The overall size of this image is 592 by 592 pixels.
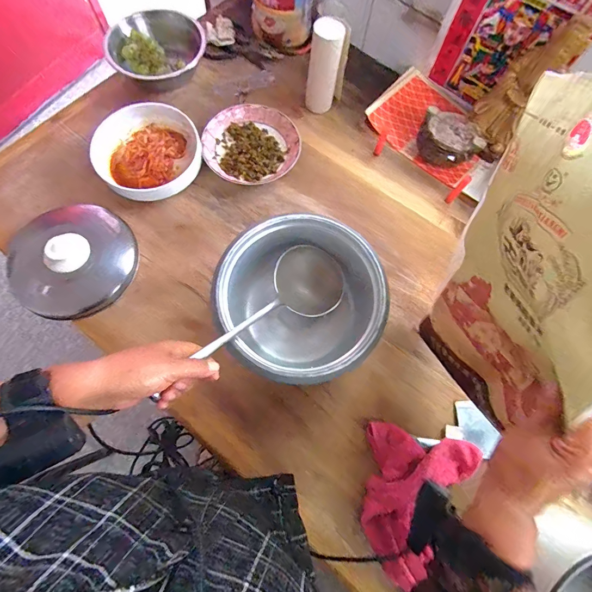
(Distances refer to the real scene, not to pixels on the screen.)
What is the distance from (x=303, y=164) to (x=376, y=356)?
39.7cm

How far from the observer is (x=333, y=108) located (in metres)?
0.749

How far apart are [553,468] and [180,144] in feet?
2.467

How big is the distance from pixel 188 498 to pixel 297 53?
922mm

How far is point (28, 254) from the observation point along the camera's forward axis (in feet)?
2.024

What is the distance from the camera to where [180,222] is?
2.076 feet

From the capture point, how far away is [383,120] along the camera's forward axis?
2.348ft

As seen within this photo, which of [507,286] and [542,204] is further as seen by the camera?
[507,286]

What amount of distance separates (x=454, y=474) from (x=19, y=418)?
0.555 metres

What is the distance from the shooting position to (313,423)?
54.5 centimetres

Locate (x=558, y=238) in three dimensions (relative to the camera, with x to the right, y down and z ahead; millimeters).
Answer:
(226, -50, 284)

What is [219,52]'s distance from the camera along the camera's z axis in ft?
2.466

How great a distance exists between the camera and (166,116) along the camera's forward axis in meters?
0.665

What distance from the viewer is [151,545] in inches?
9.99

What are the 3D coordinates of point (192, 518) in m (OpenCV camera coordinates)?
(-0.095, 0.204, 0.304)

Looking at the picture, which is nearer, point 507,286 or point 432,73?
point 507,286

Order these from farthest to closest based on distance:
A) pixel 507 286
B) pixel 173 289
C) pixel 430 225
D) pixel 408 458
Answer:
pixel 430 225
pixel 173 289
pixel 408 458
pixel 507 286

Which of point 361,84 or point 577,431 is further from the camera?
point 361,84

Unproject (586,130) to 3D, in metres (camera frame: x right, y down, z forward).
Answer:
(0.222, -0.126, 0.252)

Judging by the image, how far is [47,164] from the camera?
665 mm

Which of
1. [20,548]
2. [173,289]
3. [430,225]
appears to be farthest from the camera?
[430,225]

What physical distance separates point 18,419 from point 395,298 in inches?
21.12

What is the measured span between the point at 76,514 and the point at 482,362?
1.532 feet
